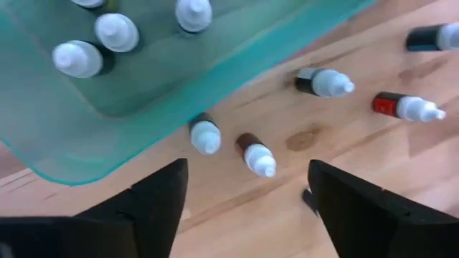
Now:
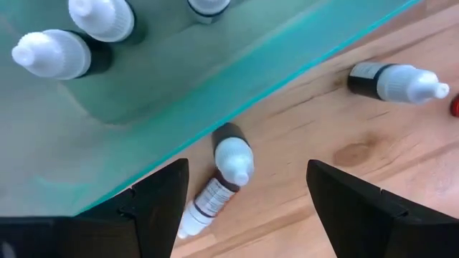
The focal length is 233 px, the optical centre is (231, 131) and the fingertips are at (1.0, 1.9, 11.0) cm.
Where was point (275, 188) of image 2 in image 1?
[240, 167]
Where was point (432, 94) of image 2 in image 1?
[343, 90]
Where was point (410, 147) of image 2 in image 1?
[345, 135]
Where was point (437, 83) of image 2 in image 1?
[347, 82]
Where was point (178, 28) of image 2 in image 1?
[168, 41]
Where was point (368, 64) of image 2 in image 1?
[309, 68]
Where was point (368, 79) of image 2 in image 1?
[307, 79]
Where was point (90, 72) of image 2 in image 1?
[98, 73]
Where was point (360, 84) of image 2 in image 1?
[303, 83]
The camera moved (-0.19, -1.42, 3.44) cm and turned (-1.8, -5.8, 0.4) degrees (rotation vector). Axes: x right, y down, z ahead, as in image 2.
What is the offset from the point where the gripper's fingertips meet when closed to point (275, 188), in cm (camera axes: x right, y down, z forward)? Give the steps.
In image 1: (240, 167)
Lens distortion: small
With the camera's turn undone = (240, 167) rotated by (1.8, 5.8, -0.4) degrees = (264, 160)
Shift in y = 160 - 188 = -28 px
Pixels from centre = 160 - 131 = 29 px
Depth = (focal length * move down - pixels from centre * move ahead) / shift = (233 * (-1.42) - 29 * 3.44) / (-28) = (-330.86 - 99.76) / (-28) = -430.62 / (-28) = 15.4 cm
Right of the camera = (x - centre x) * depth / focal length = (275 - 231) * 15.4 / 233 = 2.9 cm
Down from the camera = (y - centre y) * depth / focal length = (188 - 131) * 15.4 / 233 = 3.8 cm
Offset = (right, down, depth) - fingertips = (2.9, 3.8, 15.4) - (1.0, 1.9, 11.0) = (1.9, 1.9, 4.4) cm
Would closing now pinch that exact spot? no
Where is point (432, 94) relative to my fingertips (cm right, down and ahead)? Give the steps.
In image 1: (343, 90)
Lens distortion: small
With the camera's turn undone = (343, 90) rotated by (1.8, 5.8, -0.4) degrees = (374, 79)
Shift in x = 374 - 432 = -58 px
Pixels from centre = 374 - 231 = 143 px
Depth = (focal length * move right - pixels from centre * move ahead) / shift = (233 * (-0.19) - 143 * 3.44) / (-58) = (-44.27 - 491.92) / (-58) = -536.19 / (-58) = 9.2 cm
Right of the camera = (x - centre x) * depth / focal length = (432 - 231) * 9.2 / 233 = 7.9 cm
Down from the camera = (y - centre y) * depth / focal length = (94 - 131) * 9.2 / 233 = -1.5 cm
Offset = (right, down, depth) - fingertips = (7.9, -1.5, 9.2) - (1.0, 1.9, 11.0) = (6.9, -3.4, -1.8) cm
Would closing now pinch that exact spot? no
